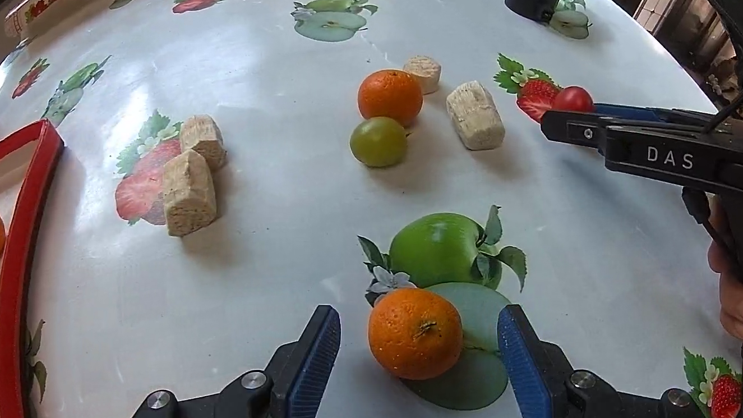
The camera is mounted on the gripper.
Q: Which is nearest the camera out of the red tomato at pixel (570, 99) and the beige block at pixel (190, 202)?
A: In the depth comparison of the red tomato at pixel (570, 99) and the beige block at pixel (190, 202), the closer one is the beige block.
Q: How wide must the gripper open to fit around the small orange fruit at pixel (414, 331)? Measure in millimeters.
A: The small orange fruit at pixel (414, 331) is approximately 33 millimeters in width.
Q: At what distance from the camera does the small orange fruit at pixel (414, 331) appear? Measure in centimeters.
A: The z-distance from the camera to the small orange fruit at pixel (414, 331) is 11.2 centimeters.
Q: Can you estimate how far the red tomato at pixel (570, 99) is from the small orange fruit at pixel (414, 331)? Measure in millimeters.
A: Measured point to point, the small orange fruit at pixel (414, 331) and the red tomato at pixel (570, 99) are 177 millimeters apart.
